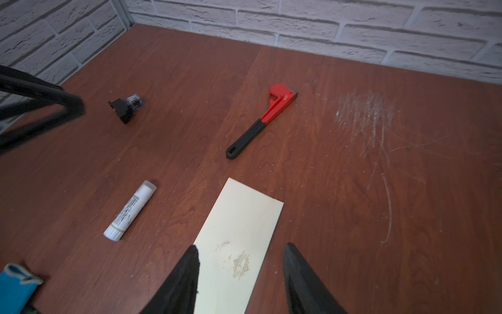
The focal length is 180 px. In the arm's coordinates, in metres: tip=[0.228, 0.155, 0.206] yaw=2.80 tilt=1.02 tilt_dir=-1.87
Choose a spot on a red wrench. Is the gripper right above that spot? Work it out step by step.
Red wrench: at (283, 95)
Spot straight below the gripper: (248, 263)
Gap right in the image: about 0.091 m
Gap up in the image: about 0.315 m
Image right, in the arm's axes = (cos(yaw), sin(yaw)) = (cos(2.80), sin(2.80)) = (-0.942, 0.335)
Image up, in the arm's axes = (-sin(yaw), cos(yaw)) = (-0.335, -0.942)
Move = gap right * image right + gap up * image up = 0.091 * (-0.942, 0.335) + 0.315 * (-0.335, -0.942) = (-0.191, -0.266) m
Target = tip + move = (0.228, 0.155) + (-0.191, -0.266) = (0.037, -0.111) m
Distance to move = sqrt((-0.191)^2 + (-0.266)^2) = 0.327 m
Lined up (within 0.02 m)? 0.327 >= 0.02, so no
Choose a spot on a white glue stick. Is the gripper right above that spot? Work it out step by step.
White glue stick: at (119, 225)
Spot straight below the gripper: (248, 263)
Gap right in the image: about -0.209 m
Gap up in the image: about 0.052 m
Image right, in the arm's axes = (cos(yaw), sin(yaw)) = (cos(2.80), sin(2.80)) = (-0.942, 0.335)
Image up, in the arm's axes = (-sin(yaw), cos(yaw)) = (-0.335, -0.942)
Move = gap right * image right + gap up * image up = -0.209 * (-0.942, 0.335) + 0.052 * (-0.335, -0.942) = (0.179, -0.119) m
Target = tip + move = (0.228, 0.155) + (0.179, -0.119) = (0.407, 0.036) m
Distance to move = sqrt(0.179^2 + (-0.119)^2) = 0.215 m
Lined up (within 0.02 m)? 0.215 >= 0.02, so no
